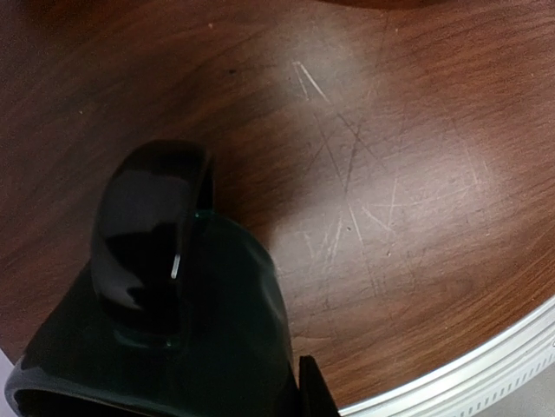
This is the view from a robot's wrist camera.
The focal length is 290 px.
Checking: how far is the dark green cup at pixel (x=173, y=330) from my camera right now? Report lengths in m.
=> 0.050 m or so.
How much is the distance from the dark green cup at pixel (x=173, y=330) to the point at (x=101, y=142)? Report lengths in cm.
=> They're about 13.2 cm apart.
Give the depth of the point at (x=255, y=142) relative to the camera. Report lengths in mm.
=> I'd estimate 141 mm.
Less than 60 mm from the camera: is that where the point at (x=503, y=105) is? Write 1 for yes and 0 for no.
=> 0
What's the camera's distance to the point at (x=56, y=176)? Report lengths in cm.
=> It's about 13.8 cm away.
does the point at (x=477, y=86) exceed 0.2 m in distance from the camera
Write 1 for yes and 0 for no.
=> 0
